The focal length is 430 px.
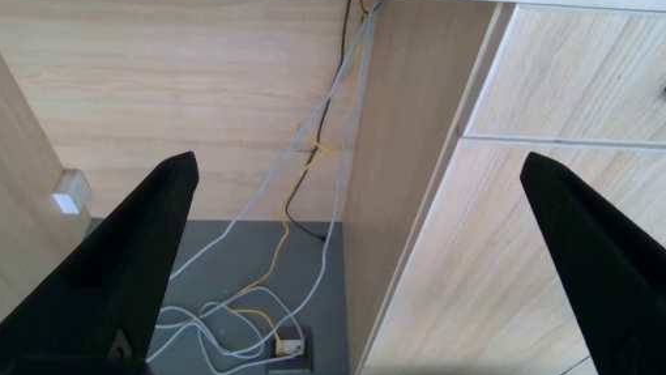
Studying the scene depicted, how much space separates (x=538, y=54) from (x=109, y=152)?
1.088 m

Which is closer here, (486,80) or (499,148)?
(486,80)

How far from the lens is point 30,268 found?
1.042 metres

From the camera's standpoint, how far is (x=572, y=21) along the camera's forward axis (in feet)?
1.101

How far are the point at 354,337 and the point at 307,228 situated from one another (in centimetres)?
40.8

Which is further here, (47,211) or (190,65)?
(47,211)

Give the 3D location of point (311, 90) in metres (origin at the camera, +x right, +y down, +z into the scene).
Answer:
(-0.049, -0.225, 1.008)

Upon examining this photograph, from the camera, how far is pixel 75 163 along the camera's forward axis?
115.5 centimetres

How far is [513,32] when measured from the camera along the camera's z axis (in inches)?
13.70

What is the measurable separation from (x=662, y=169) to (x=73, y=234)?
1.323 meters

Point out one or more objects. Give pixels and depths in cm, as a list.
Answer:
- drawer fronts (593, 84): 37.7 cm

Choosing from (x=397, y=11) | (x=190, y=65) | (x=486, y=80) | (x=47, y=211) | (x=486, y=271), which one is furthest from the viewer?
(x=47, y=211)

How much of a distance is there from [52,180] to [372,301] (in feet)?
2.844

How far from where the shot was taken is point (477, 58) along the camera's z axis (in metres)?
0.392

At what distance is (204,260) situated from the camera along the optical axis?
1268 mm

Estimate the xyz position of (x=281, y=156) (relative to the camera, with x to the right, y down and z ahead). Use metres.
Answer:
(-0.137, -0.083, 1.160)

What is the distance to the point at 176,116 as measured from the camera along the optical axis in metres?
1.058

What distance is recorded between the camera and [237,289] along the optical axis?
1.220 metres
